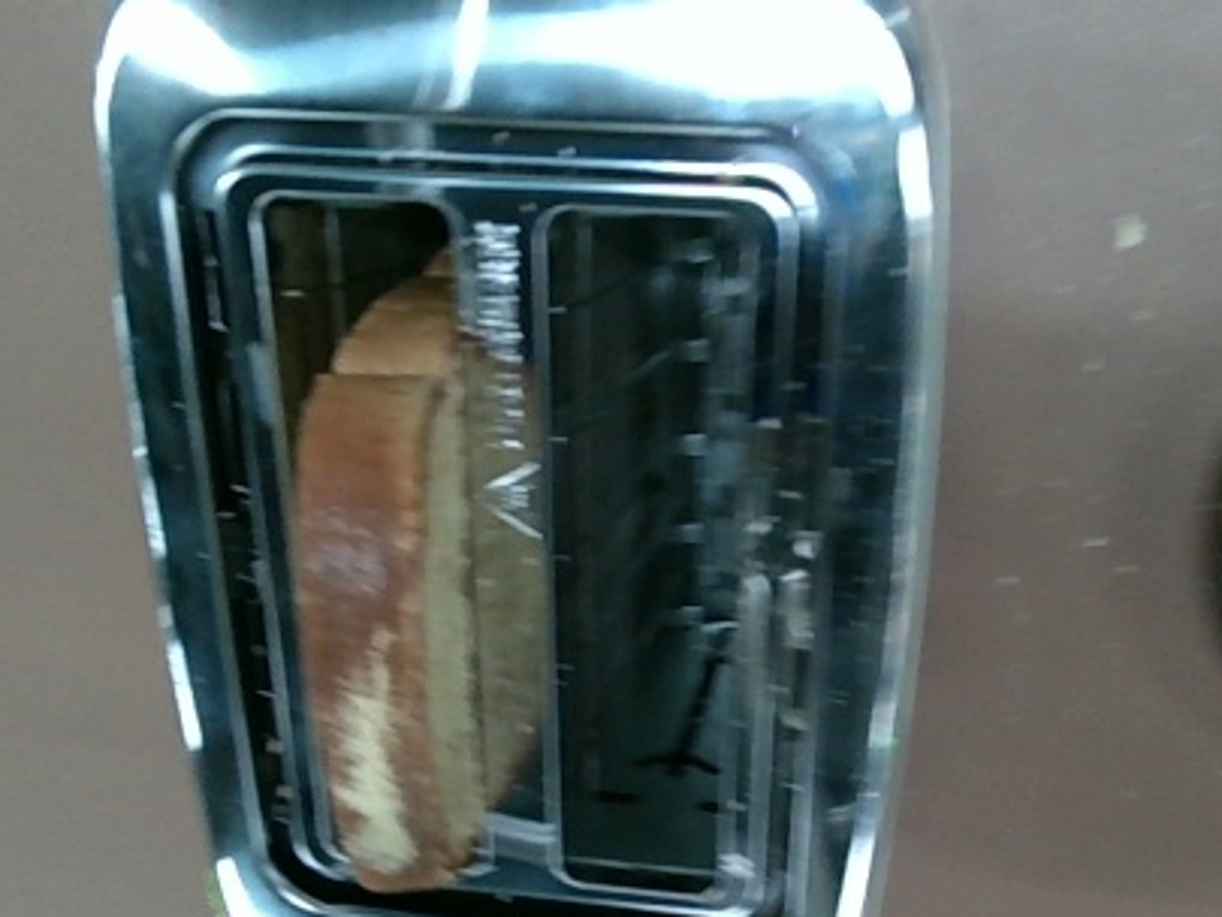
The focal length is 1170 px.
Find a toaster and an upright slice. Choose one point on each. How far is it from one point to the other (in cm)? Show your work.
Toaster: at (514, 466), depth ≈ 21.8 cm
Upright slice: at (399, 586), depth ≈ 18.0 cm
Gap in the image plane ≈ 2.6 cm
Depth gap = 21.8 − 18.0 = 3.8 cm
Total distance = √(gap in the image plane² + depth gap²) = √(2.6² + 3.8²) = 4.6 cm
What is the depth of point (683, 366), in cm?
23.0
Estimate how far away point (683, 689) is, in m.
0.257
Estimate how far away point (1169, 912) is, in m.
0.448
